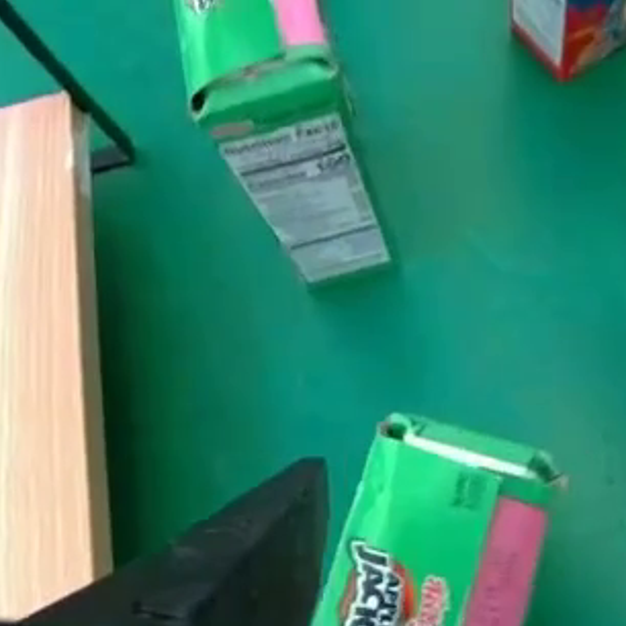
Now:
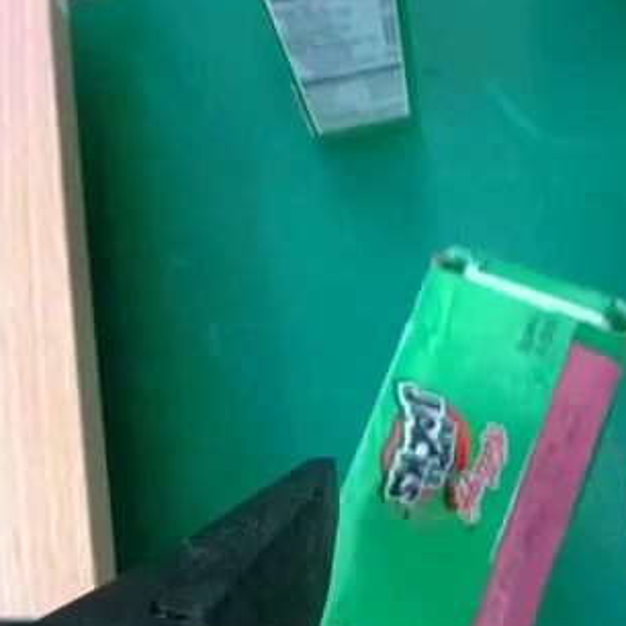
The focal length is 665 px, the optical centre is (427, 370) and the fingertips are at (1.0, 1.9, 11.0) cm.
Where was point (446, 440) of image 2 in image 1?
[393, 593]
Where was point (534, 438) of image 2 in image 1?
[470, 586]
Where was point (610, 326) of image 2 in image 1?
[535, 475]
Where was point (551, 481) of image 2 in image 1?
[490, 624]
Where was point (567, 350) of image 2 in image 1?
[495, 503]
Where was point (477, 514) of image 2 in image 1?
out of view
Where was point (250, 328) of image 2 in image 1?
[251, 461]
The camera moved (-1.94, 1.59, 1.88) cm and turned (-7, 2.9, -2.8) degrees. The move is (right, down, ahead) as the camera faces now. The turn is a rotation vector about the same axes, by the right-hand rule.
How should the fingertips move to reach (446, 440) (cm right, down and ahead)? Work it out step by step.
In image 1: (393, 593)
Lens distortion: small
With the camera's turn undone = (393, 593) rotated by (7, -2.9, 2.8) degrees = (352, 504)
Shift in x = 352 - 446 = -94 px
Pixels from centre = 352 - 427 = -75 px
Depth = (focal length * move right - pixels from centre * move ahead) / shift = (665 * (-1.94) - (-75) * 1.88) / (-94) = (-1290.1 - (-141)) / (-94) = -1149.1 / (-94) = 12.2 cm
Right of the camera = (x - centre x) * depth / focal length = (446 - 427) * 12.2 / 665 = 0.3 cm
Down from the camera = (y - centre y) * depth / focal length = (440 - 370) * 12.2 / 665 = 1.3 cm
Offset = (right, down, depth) - fingertips = (0.3, 1.3, 12.2) - (1.0, 1.9, 11.0) = (-0.7, -0.6, 1.2) cm
Between the fingers? maybe
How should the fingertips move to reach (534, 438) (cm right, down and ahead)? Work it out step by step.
In image 1: (470, 586)
Lens distortion: small
With the camera's turn undone = (470, 586) rotated by (7, -2.9, 2.8) degrees = (427, 500)
Shift in x = 427 - 534 = -107 px
Pixels from centre = 427 - 427 = 0 px
Depth = (focal length * move right - pixels from centre * move ahead) / shift = (665 * (-1.94) - 0 * 1.88) / (-107) = (-1290.1 - 0) / (-107) = -1290.1 / (-107) = 12.1 cm
Right of the camera = (x - centre x) * depth / focal length = (534 - 427) * 12.1 / 665 = 1.9 cm
Down from the camera = (y - centre y) * depth / focal length = (438 - 370) * 12.1 / 665 = 1.2 cm
Offset = (right, down, depth) - fingertips = (1.9, 1.2, 12.1) - (1.0, 1.9, 11.0) = (0.9, -0.7, 1.1) cm
Between the fingers? maybe
